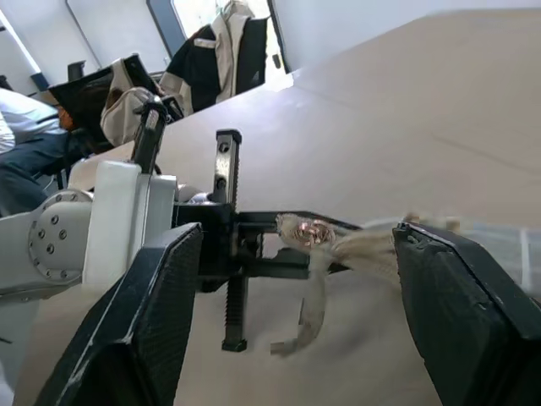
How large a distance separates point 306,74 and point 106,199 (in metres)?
0.566

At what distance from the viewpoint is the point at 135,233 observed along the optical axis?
5.22 inches

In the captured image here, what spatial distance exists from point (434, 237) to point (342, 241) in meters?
0.064

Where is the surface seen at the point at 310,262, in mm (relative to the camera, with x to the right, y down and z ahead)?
(20, 27, 152)

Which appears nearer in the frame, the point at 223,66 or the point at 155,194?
the point at 155,194

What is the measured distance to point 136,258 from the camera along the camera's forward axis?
74 mm

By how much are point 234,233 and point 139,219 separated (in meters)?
0.046

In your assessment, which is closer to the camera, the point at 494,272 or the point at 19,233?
the point at 494,272

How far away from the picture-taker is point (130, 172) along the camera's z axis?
0.133m

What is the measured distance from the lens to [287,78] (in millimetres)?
640

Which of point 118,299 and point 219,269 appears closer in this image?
point 118,299

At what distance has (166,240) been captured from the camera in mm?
83

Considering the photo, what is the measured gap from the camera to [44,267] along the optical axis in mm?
162

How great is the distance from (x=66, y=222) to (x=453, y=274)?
0.158 meters

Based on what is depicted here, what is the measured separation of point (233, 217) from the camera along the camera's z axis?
0.527ft

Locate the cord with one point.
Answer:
(338, 249)

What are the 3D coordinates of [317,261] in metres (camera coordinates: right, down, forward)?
(0.023, 0.026, 0.147)

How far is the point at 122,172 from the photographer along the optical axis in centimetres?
13.3
